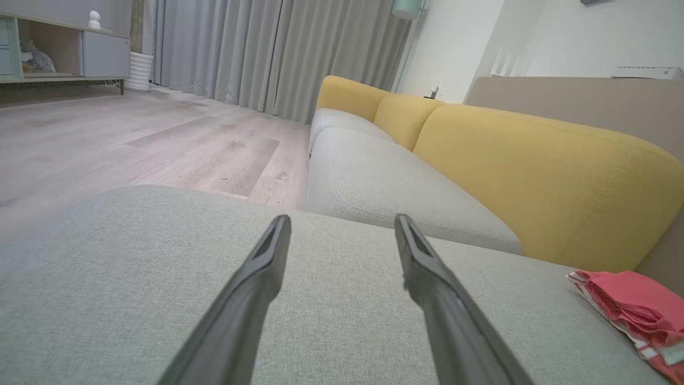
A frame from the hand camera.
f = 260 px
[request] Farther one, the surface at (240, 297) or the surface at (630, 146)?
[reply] Ranking the surface at (240, 297) and the surface at (630, 146) by depth, the farther comes out as the surface at (630, 146).
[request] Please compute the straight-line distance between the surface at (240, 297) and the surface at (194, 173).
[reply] The estimated distance from the surface at (194, 173) to the surface at (240, 297) is 137.9cm.
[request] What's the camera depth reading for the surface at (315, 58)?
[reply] The estimated depth of the surface at (315, 58) from the camera is 320.2cm.
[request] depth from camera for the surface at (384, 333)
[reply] From the lens, the surface at (384, 333) is about 22.7cm away.
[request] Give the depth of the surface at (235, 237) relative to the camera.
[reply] From the lens, the surface at (235, 237) is about 30.3cm away.
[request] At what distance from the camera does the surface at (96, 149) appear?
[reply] The surface at (96, 149) sits 119.6cm from the camera.
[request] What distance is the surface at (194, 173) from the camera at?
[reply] In this image, the depth of the surface at (194, 173) is roughly 125.4cm.
